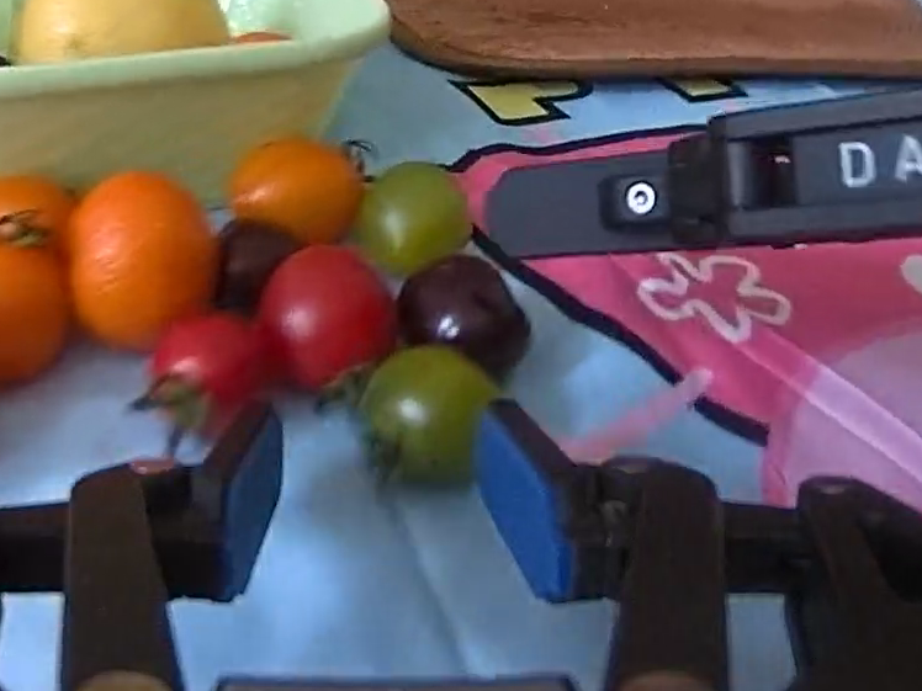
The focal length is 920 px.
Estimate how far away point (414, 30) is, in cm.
37.9
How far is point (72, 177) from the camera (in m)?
0.22
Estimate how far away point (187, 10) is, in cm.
26.0
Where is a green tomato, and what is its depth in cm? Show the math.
Position in the image: (424, 409)
Endpoints: (398, 480), (446, 346)
Size in pixels = √((446 − 398)² + (480 − 346)²) = 142 px
Actual size ≈ 2.8 cm
Depth = focal length × actual size / size in pixels = 920 × 2.8 / 142 = 18.1 cm
